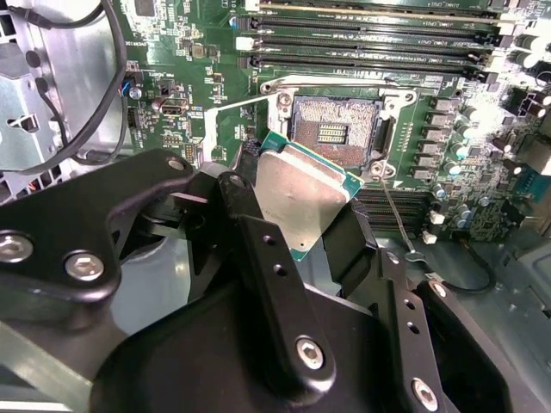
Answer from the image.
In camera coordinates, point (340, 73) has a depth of 21.6 centimeters.
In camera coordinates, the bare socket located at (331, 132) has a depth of 23.8 centimeters.
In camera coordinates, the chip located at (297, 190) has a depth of 14.6 centimeters.
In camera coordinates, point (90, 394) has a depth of 5.6 centimeters.
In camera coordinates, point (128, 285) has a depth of 23.3 centimeters.
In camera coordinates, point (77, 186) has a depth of 8.2 centimeters.
